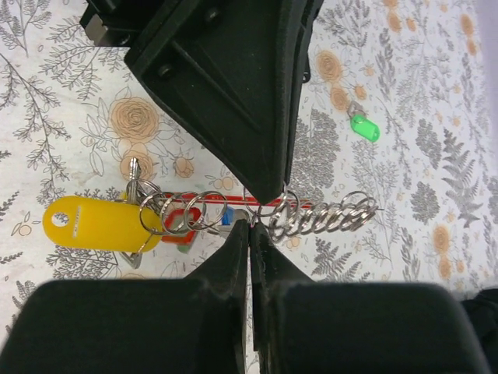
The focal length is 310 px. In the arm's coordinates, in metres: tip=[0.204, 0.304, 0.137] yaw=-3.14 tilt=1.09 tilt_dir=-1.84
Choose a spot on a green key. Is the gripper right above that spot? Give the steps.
Green key: pixel (362, 126)
Going straight down, the gripper lands at: (183, 231)
Error right in the picture ≈ 0.213 m
Error up in the picture ≈ 0.129 m
Picture right, in the arm's axes = (cos(yaw), sin(yaw)) = (cos(-3.14), sin(-3.14)) = (-1.000, -0.002)
Picture up, in the arm's axes = (-sin(yaw), cos(yaw)) = (0.002, -1.000)
Move = error right · picture right + error up · picture up = 0.213 · (-1.000, -0.002) + 0.129 · (0.002, -1.000) = (-0.213, -0.129) m
Goal = tip + move = (0.204, 0.304) + (-0.213, -0.129) = (-0.009, 0.175) m
Distance to move = √((-0.213)² + (-0.129)²) = 0.249 m
Lined up (within 0.02 m)? 0.249 ≥ 0.02, so no
